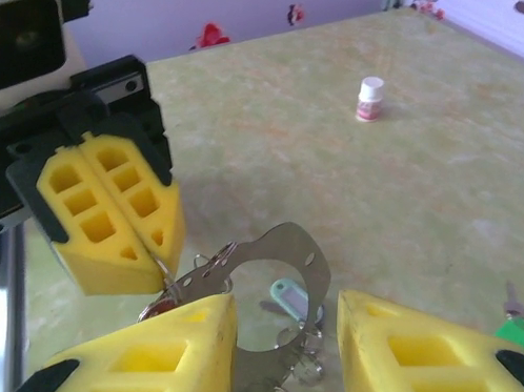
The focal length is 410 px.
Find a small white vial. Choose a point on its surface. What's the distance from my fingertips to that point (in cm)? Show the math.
Where the fingertips would meet: at (287, 312), depth: about 9.3 cm
Small white vial: at (368, 108), depth: about 50.8 cm
Ahead = object depth - fingertip depth = 50.8 - 9.3 = 41.5 cm
Right of the fingertips: about 10.8 cm
Down from the fingertips: about -9.0 cm
Straight-line distance = sqrt(ahead^2 + right^2 + down^2) = sqrt(41.5^2 + 10.8^2 + (-9.0)^2) = 43.8 cm
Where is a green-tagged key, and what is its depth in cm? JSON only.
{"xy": [516, 330], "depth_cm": 30.7}
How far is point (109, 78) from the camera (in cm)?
19.8
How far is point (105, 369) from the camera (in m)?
0.062
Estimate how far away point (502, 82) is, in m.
0.593
